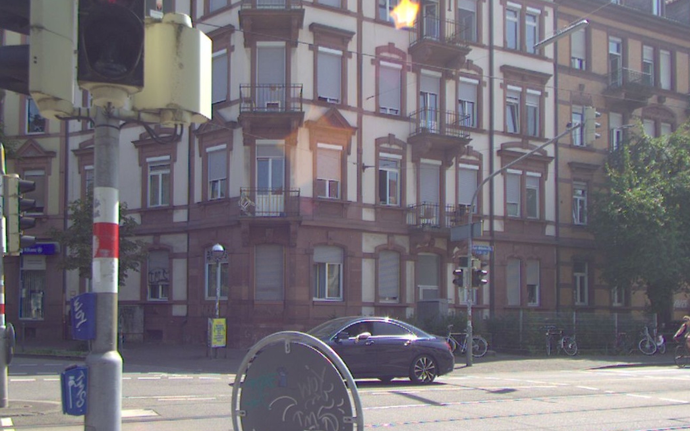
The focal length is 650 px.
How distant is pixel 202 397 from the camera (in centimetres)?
1083

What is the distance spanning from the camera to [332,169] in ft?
84.1

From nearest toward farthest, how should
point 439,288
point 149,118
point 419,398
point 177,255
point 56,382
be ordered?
point 149,118
point 419,398
point 56,382
point 177,255
point 439,288

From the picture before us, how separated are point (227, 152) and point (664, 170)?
18.9m

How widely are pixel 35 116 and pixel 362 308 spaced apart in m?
23.4

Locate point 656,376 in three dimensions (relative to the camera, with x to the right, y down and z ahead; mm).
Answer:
(7079, 3599, 15723)

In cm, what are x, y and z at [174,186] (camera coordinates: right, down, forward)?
(-696, -119, 2612)

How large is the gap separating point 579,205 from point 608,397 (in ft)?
72.6

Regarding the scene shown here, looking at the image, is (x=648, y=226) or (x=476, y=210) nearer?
(x=648, y=226)

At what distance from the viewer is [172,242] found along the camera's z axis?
25.9 m

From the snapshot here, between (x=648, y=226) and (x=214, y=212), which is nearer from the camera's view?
(x=214, y=212)

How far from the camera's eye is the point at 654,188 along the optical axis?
28068 mm

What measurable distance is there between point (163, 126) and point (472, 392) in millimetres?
10724

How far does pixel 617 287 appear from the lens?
3410cm

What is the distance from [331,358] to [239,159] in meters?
12.8

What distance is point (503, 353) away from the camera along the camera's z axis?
23.1 m

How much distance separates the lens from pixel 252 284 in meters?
24.0

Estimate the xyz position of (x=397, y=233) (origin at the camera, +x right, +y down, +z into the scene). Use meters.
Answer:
(2.07, 0.74, 26.98)

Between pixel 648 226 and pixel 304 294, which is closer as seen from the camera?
pixel 304 294

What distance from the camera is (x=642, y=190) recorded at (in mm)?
27824

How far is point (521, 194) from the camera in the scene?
31.3 meters

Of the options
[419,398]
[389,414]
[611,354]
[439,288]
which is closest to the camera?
[389,414]

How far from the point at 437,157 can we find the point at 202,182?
9.98m
